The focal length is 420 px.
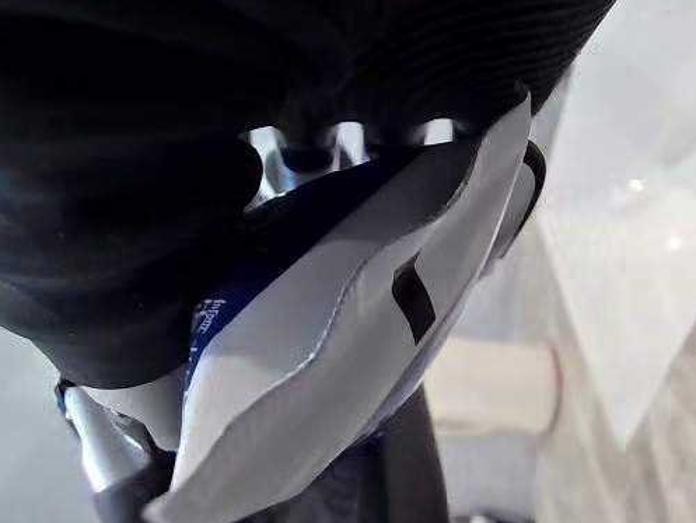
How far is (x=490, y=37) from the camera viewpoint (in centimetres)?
6.6

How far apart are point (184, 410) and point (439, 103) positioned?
0.227 feet

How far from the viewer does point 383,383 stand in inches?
3.04

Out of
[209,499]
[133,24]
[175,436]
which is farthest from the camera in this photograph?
[175,436]

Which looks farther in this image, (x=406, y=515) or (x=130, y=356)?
(x=406, y=515)

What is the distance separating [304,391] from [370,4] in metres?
0.054

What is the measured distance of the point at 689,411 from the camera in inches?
7.16

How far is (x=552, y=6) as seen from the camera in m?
0.061

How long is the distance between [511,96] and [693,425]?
7.14 inches

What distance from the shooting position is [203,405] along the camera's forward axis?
0.062 m

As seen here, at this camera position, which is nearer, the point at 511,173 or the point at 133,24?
the point at 133,24

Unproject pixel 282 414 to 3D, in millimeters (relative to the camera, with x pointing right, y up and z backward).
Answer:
(-10, -23, -64)

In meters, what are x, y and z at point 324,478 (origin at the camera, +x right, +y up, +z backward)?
(-0.005, -0.049, -0.096)

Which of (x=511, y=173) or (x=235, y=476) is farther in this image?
(x=511, y=173)

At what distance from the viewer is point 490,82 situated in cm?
7.7

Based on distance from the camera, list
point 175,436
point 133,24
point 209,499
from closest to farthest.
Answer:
point 133,24, point 209,499, point 175,436

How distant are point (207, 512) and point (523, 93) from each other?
0.091 metres

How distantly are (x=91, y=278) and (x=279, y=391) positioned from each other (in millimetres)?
33

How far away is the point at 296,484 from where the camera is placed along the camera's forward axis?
0.072 metres

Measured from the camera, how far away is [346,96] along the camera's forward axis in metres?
0.078

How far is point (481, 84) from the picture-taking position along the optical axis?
7.7cm

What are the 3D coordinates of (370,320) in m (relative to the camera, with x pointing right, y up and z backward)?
(0.004, -0.010, -0.072)
